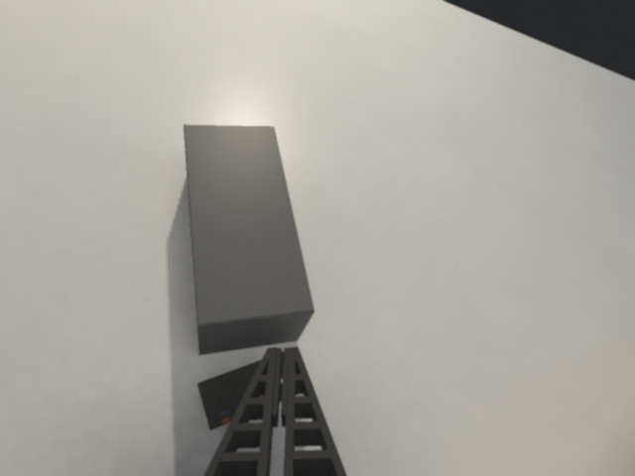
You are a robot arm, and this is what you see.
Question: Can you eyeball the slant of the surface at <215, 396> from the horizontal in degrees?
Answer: 0 deg.

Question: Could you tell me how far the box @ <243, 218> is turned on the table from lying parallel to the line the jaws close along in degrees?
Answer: 79 deg.

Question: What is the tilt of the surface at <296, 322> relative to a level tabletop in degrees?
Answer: 90 deg.

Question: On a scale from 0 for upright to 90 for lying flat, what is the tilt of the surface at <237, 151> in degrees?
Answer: 90 deg.

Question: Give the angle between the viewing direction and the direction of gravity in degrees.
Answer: 35 deg.

